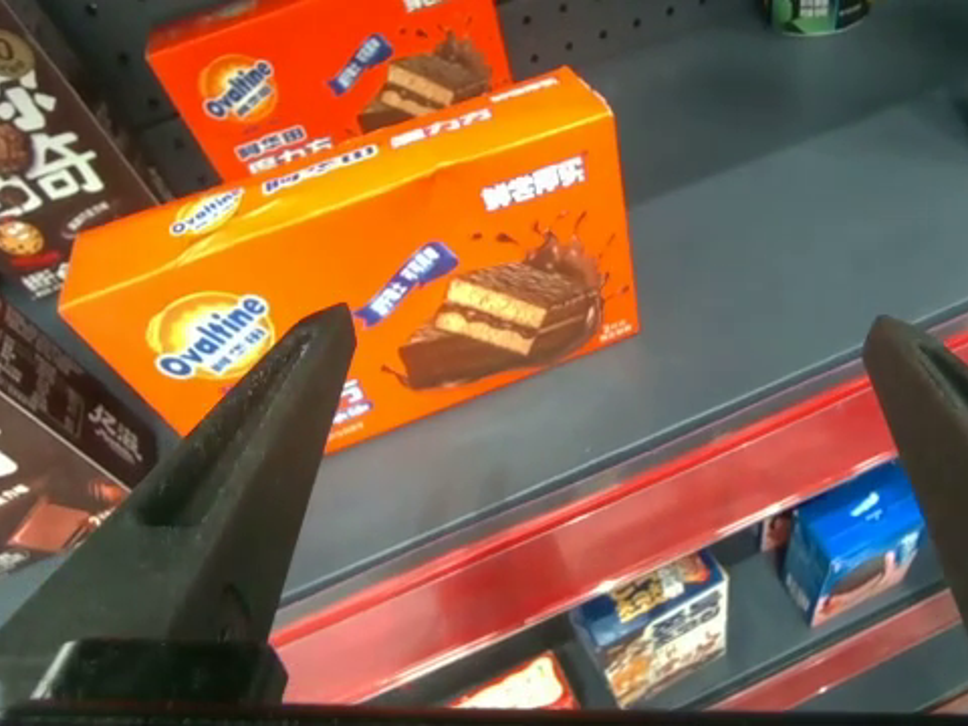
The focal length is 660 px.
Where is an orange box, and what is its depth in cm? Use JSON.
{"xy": [450, 224], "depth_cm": 21.5}
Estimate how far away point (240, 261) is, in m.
0.20
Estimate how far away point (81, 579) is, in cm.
7.0
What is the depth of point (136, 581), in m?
0.07
